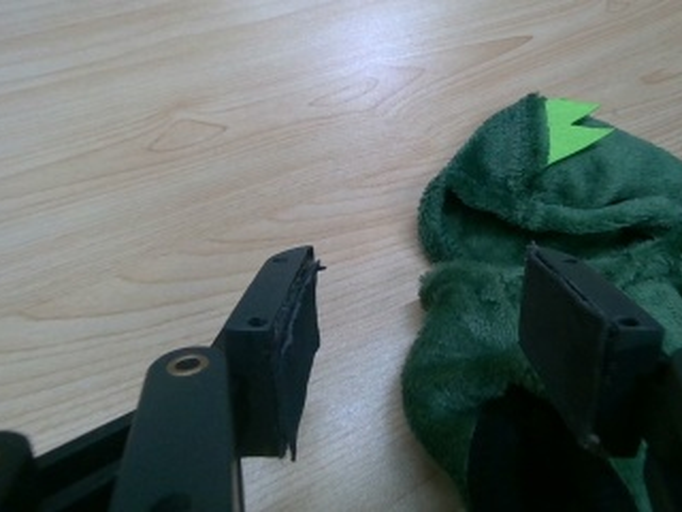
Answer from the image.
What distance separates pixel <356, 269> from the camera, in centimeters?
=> 16.4cm
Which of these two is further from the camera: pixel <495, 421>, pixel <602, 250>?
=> Pixel <602, 250>
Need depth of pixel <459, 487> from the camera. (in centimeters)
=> 11.7cm
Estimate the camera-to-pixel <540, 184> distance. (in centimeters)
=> 16.2cm
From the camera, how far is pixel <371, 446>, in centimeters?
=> 13.5cm
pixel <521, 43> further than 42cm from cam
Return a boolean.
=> False
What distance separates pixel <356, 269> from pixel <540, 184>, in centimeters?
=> 7.3cm
